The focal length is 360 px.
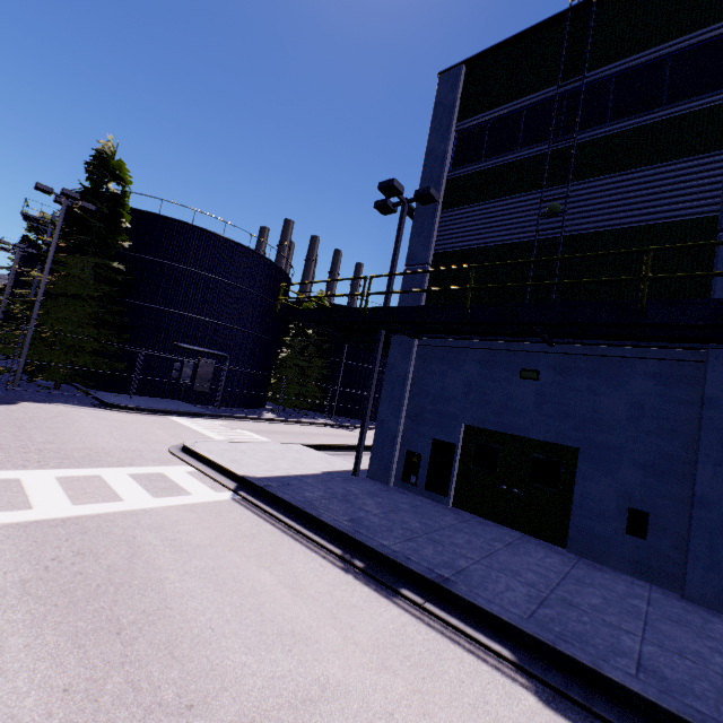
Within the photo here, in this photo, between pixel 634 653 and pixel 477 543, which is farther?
pixel 477 543

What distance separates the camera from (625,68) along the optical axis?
9547 mm

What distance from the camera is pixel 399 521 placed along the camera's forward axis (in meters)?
8.35

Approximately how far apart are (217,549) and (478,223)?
1115cm

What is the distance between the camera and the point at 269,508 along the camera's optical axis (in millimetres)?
8148

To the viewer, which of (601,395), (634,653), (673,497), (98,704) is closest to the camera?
(98,704)

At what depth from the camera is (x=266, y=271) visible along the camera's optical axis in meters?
29.3

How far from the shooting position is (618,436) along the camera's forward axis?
8.19m

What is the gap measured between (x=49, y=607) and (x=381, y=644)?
3848 mm

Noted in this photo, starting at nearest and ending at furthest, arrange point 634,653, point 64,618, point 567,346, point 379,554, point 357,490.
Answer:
1. point 64,618
2. point 634,653
3. point 379,554
4. point 567,346
5. point 357,490

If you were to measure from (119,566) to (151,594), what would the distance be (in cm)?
87

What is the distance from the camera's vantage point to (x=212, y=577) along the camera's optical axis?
5.21 meters

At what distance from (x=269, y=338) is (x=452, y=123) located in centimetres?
2246

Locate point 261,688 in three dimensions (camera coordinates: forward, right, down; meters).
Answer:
(3.52, -0.97, 3.19)

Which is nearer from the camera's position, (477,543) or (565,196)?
(477,543)

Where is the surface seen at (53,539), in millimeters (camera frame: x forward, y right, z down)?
(5438, -4630, 2676)

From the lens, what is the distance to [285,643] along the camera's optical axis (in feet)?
13.7

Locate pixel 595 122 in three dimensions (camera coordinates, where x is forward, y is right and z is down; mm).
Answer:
(9898, 6419, -6542)

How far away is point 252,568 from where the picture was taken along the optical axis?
565 centimetres

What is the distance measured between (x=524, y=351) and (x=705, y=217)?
4.65 meters

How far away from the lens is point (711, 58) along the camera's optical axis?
8.50m

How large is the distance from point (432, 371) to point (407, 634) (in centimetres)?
774

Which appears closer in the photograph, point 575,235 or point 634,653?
point 634,653
